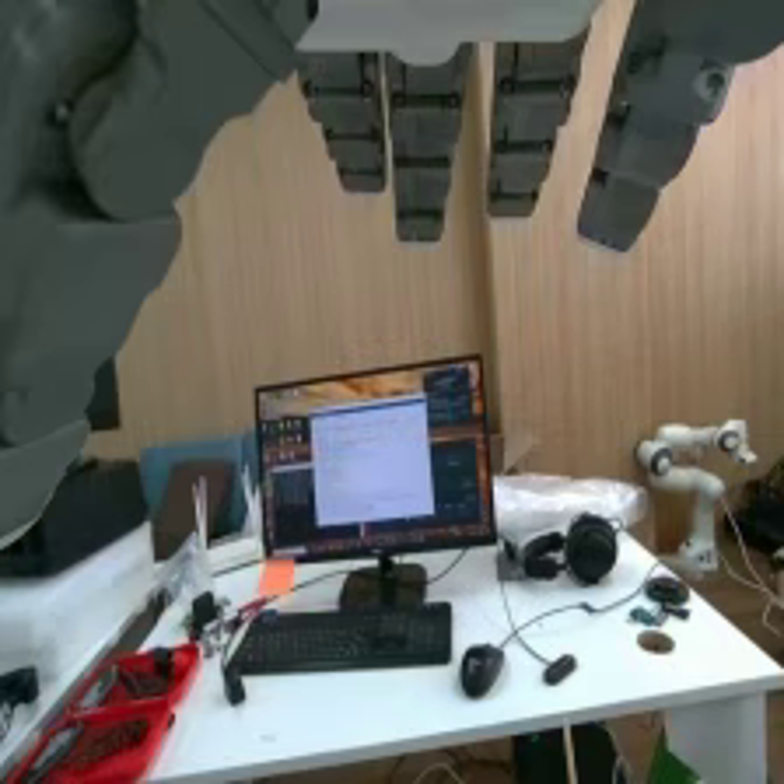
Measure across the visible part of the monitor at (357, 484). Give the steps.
Physical size ≈ 51.3 cm
Edges: (264, 492), (488, 475)
Size in the image = sqrt((488 - 264)^2 + (492 - 475)^2) = 225 px
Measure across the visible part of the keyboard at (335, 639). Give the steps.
Physical size ≈ 42.7 cm
Edges: (238, 646), (448, 633)
Size in the image = sqrt((448 - 238)^2 + (646 - 633)^2) = 210 px
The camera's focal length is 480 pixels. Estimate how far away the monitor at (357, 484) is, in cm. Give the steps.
Distance from the camera = focal length * physical size / size in the image = 480 * 51.3 / 225 = 109.4 cm
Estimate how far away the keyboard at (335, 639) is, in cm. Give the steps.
Distance from the camera = focal length * physical size / size in the image = 480 * 42.7 / 210 = 97.6 cm
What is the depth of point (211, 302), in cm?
263.6
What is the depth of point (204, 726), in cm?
80.8
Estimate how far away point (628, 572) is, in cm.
105.1
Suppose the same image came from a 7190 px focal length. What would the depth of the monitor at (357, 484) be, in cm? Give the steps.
Distance from the camera = focal length * physical size / size in the image = 7190 * 51.3 / 225 = 1639.3 cm
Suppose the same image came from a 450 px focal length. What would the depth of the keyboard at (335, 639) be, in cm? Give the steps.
Distance from the camera = focal length * physical size / size in the image = 450 * 42.7 / 210 = 91.5 cm
